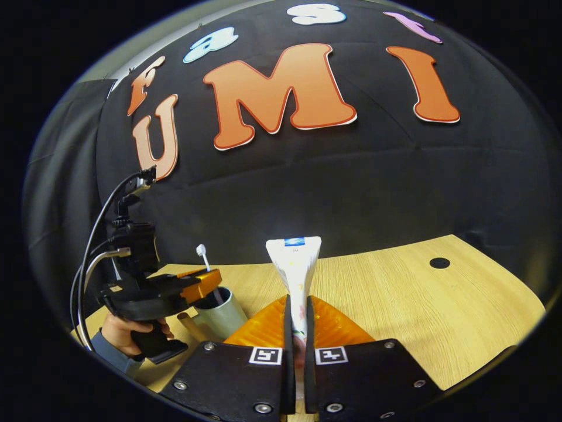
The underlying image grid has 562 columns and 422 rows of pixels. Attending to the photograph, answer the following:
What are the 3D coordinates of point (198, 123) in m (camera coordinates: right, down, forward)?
(-0.239, -0.278, 0.439)

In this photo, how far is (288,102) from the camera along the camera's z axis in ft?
1.190

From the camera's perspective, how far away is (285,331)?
0.083 m

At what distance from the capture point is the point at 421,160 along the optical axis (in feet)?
1.084

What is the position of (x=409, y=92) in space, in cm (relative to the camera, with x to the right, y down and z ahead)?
(28.8, -32.2, 26.9)

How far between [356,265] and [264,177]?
1.080 ft

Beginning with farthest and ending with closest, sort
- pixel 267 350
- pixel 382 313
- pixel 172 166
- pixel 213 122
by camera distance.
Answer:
pixel 172 166 → pixel 213 122 → pixel 382 313 → pixel 267 350

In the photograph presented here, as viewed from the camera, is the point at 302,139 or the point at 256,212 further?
the point at 256,212

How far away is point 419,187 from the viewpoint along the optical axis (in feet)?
1.170

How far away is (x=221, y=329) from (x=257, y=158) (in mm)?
408

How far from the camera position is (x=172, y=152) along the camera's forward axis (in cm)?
49.4

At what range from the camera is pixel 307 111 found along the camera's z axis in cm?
36.1

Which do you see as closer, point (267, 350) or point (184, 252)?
point (267, 350)

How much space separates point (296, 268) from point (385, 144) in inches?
14.69

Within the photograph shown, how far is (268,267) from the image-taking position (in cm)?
49.7

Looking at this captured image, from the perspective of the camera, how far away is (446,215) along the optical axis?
35.6cm

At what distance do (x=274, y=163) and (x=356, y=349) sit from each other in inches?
16.79

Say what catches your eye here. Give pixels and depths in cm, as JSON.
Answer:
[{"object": "wooden tabletop", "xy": [417, 316], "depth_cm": 18.5}, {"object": "upright toothpaste", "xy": [294, 269], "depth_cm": 13.5}]
